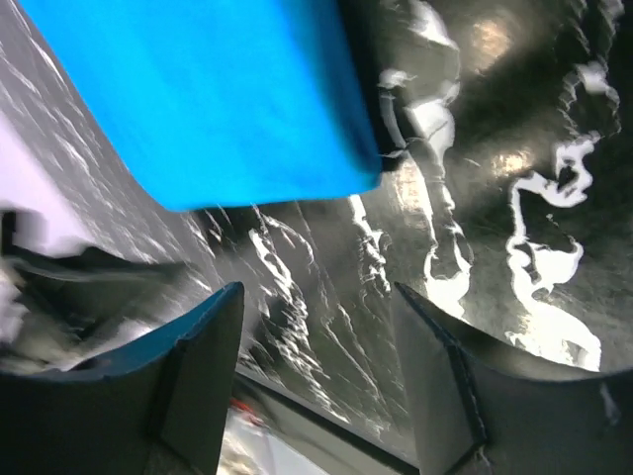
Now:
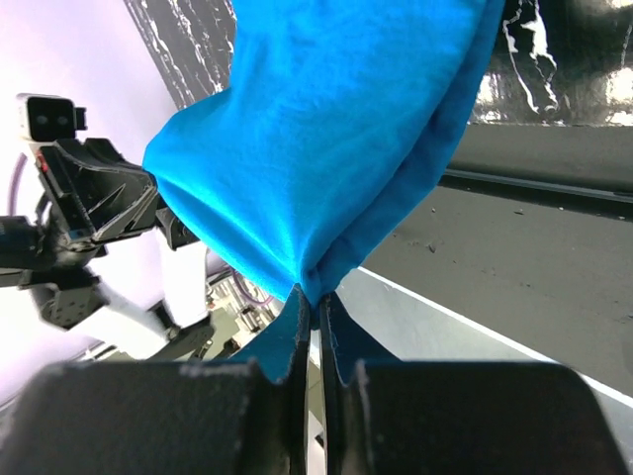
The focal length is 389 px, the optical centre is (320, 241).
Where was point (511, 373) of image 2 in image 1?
on the gripper
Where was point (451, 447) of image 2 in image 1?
on the gripper
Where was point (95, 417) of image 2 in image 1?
on the gripper
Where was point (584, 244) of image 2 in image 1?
out of view
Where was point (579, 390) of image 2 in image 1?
on the gripper
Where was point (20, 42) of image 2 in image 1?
out of view
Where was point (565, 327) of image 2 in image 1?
out of view
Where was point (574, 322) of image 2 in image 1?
out of view
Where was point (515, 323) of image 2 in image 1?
out of view
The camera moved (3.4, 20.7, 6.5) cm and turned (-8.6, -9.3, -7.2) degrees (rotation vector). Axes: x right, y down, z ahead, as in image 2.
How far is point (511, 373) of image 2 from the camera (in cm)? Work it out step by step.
In image 1: it moves with the camera, so can't triangulate
Estimated depth ≈ 3.3 cm
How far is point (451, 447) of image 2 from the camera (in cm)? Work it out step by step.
In image 1: it moves with the camera, so can't triangulate
Estimated depth ≈ 3.0 cm
